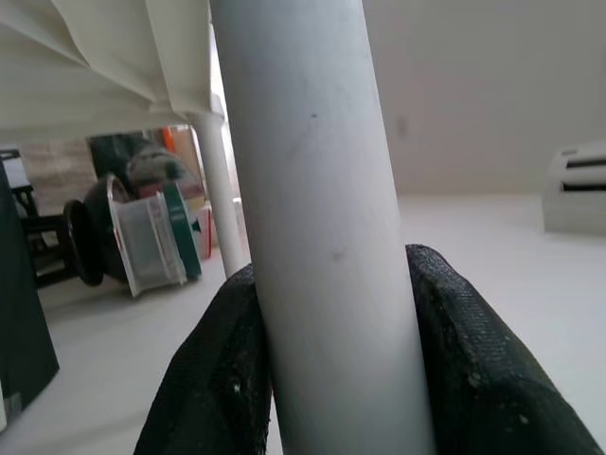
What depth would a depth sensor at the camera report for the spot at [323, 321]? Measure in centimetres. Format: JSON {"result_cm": 6.5}
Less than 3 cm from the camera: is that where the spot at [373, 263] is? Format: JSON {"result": false}
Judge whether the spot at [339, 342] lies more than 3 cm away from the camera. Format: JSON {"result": true}
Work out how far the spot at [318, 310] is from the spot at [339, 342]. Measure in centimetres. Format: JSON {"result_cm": 0.6}
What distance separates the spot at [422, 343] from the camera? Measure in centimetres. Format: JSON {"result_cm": 7.1}
